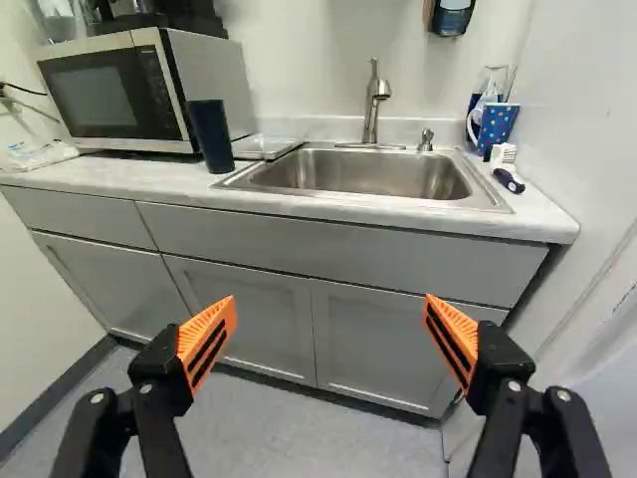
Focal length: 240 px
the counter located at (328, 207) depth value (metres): 0.469
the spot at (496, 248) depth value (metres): 0.434
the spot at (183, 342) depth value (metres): 0.127
